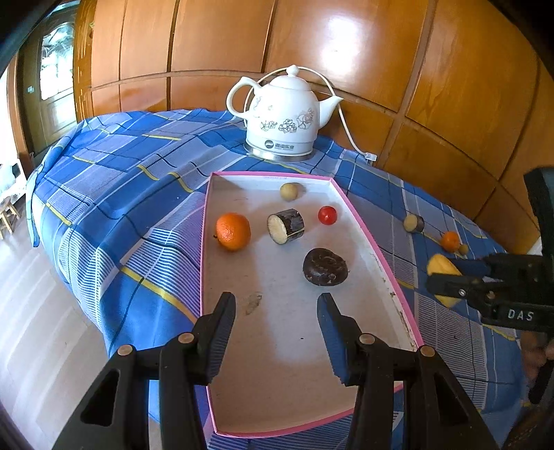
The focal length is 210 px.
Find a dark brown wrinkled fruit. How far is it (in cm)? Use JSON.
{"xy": [324, 268], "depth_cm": 19.9}
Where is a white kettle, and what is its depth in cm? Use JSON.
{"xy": [285, 114], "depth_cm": 34.0}
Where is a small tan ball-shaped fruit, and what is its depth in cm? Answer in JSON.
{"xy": [289, 189], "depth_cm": 29.4}
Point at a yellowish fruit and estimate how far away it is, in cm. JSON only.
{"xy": [439, 264], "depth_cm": 14.7}
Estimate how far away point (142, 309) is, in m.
0.167
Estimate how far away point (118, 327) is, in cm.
15.4
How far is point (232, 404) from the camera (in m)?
0.124
